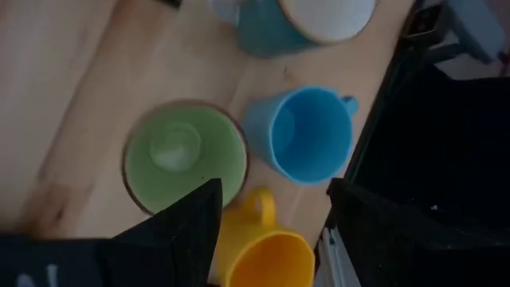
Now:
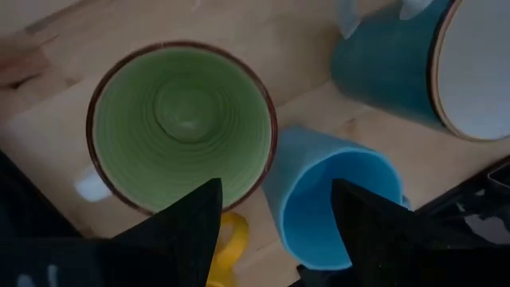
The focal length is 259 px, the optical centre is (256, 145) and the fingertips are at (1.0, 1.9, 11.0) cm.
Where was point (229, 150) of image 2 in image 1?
[220, 156]
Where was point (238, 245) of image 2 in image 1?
[271, 207]
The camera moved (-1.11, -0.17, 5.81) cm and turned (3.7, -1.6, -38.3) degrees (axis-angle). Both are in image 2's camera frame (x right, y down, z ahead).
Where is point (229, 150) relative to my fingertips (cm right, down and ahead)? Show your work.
Same point in image 1: (220, 156)
Lens distortion: small
Corrected for the turn = (220, 156) rotated by (-3.7, 1.6, 38.3) degrees = (222, 149)
Parallax in x = 222 - 229 = -7 px, too small to triangulate
Depth ≈ 15.7 cm
Right of the camera = (x - centre x) * depth / focal length = (229 - 256) * 15.7 / 259 = -1.6 cm
Down from the camera = (y - centre y) * depth / focal length = (150 - 145) * 15.7 / 259 = 0.3 cm
From the fingertips = (right, down, depth) - fingertips = (-1.6, 0.3, 15.7) - (1.0, 1.9, 11.0) = (-2.6, -1.6, 4.7) cm
Would the fingertips close on that exact spot? no
